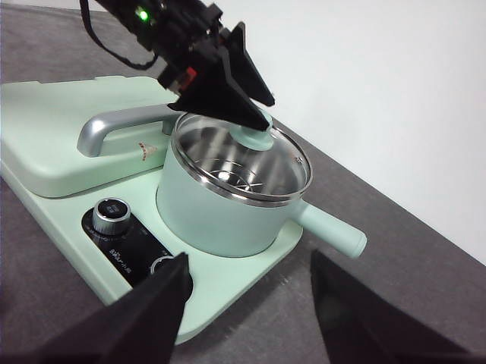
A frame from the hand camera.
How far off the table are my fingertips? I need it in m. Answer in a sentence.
The tips are 0.239 meters up.
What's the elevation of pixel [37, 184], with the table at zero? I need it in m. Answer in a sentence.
Its height is 0.071 meters.
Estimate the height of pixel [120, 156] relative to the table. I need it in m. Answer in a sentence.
Its height is 0.088 meters.
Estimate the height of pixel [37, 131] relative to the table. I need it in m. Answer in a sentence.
It's 0.090 meters up.
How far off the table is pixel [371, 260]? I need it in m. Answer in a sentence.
It's 0.000 meters up.
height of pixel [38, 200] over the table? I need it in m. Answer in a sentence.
Its height is 0.056 meters.
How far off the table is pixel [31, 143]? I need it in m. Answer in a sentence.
It's 0.089 meters up.
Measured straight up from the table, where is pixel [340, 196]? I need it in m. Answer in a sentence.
Its height is 0.000 meters.
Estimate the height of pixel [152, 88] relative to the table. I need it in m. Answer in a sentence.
Its height is 0.088 meters.
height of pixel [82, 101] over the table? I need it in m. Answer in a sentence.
Its height is 0.088 meters.
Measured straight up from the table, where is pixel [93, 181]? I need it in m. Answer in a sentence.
Its height is 0.069 meters.
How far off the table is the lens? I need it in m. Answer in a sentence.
The camera is at 0.330 meters.
